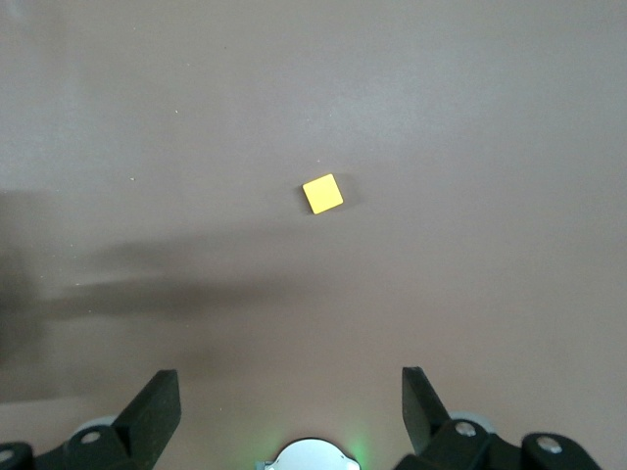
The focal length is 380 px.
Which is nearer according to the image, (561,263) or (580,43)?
(580,43)

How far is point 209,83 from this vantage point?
608mm

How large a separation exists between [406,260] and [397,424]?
327 millimetres

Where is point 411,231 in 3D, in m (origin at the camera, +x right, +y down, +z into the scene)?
(0.165, -0.009, 0.653)

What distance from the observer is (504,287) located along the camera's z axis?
0.671 meters

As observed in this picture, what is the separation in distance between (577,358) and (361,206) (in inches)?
19.63

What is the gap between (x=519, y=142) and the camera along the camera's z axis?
62.2 cm

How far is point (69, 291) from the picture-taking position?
68.0cm

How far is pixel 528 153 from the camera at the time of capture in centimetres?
62.5

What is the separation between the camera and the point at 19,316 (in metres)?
0.691

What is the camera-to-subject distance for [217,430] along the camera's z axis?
2.410 ft

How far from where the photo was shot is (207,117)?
618mm

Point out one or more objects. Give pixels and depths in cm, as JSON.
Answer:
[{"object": "block", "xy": [322, 192], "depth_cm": 60.8}]

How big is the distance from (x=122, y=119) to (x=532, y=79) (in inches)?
26.30

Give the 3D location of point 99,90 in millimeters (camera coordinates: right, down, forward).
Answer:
(-352, -238, 611)

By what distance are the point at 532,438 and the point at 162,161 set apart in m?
0.645

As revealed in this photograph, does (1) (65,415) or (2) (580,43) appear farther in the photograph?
(1) (65,415)

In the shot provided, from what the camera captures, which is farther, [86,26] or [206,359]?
[206,359]
